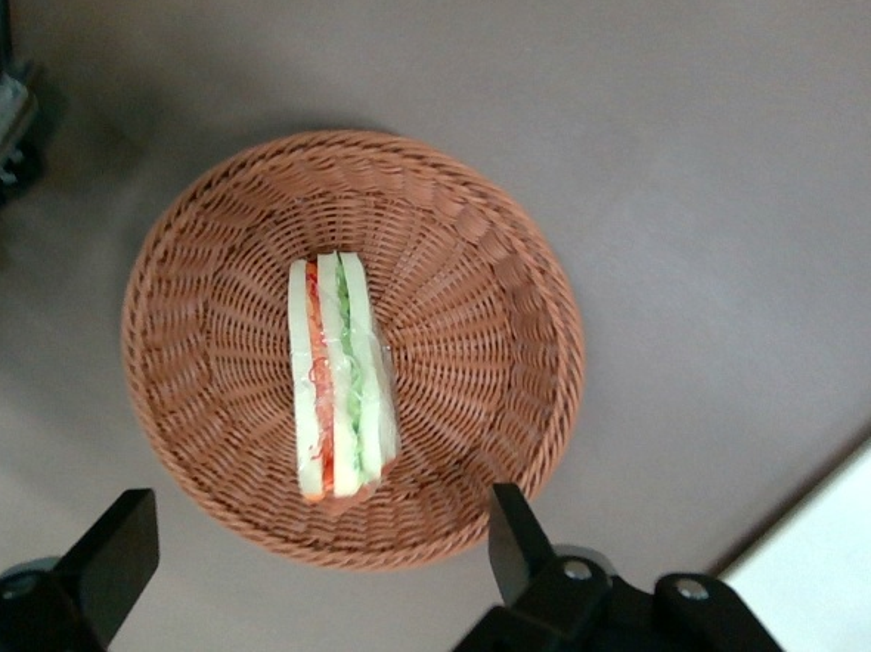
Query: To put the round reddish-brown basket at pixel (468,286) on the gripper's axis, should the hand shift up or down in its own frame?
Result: up
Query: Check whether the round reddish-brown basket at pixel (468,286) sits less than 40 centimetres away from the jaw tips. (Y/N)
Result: Y
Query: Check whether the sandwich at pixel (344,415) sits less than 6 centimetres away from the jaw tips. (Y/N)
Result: N
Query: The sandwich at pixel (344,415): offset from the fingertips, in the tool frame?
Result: 1.8 centimetres to the left, then 3.1 centimetres down, then 14.2 centimetres forward
